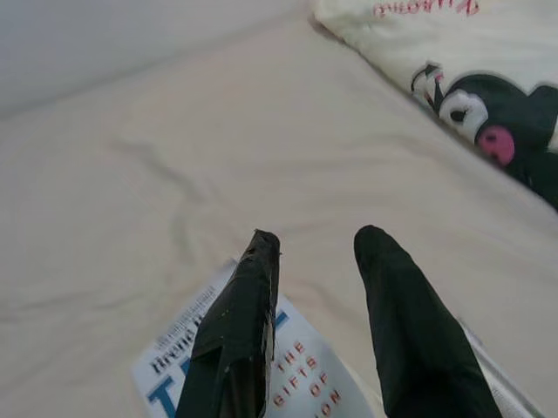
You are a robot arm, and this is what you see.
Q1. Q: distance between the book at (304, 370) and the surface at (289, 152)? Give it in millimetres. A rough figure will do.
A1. Roughly 281 millimeters.

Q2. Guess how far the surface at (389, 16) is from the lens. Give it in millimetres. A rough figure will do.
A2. Roughly 535 millimeters.

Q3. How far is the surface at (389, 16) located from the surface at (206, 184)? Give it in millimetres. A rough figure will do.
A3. Roughly 373 millimeters.

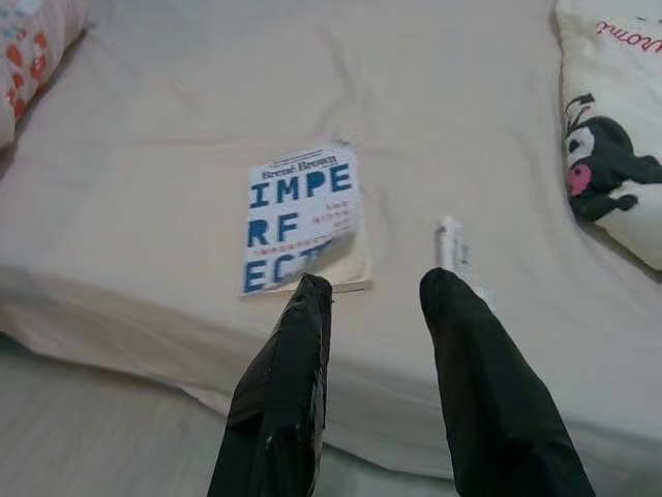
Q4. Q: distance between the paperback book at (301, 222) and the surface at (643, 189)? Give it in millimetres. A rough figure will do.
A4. Roughly 359 millimeters.

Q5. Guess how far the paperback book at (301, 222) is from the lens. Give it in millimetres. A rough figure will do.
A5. Roughly 491 millimeters.

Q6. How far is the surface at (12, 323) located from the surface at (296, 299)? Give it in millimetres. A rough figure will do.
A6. Roughly 646 millimeters.

